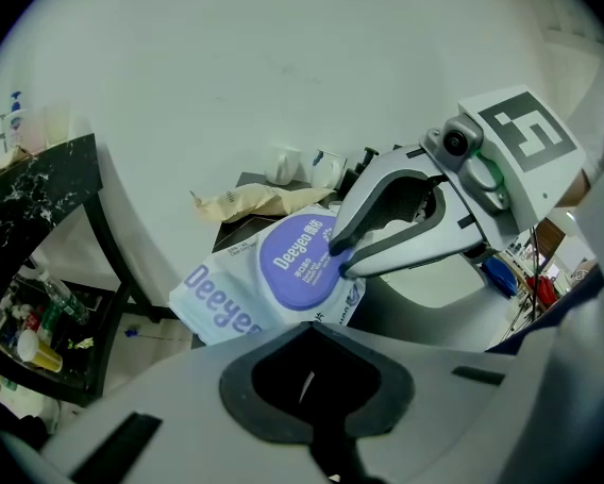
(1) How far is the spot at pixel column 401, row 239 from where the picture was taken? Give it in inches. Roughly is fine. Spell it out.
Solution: four inches
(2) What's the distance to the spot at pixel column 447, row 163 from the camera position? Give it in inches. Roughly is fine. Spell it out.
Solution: three inches
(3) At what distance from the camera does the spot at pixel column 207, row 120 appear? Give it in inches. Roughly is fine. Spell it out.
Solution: eleven inches
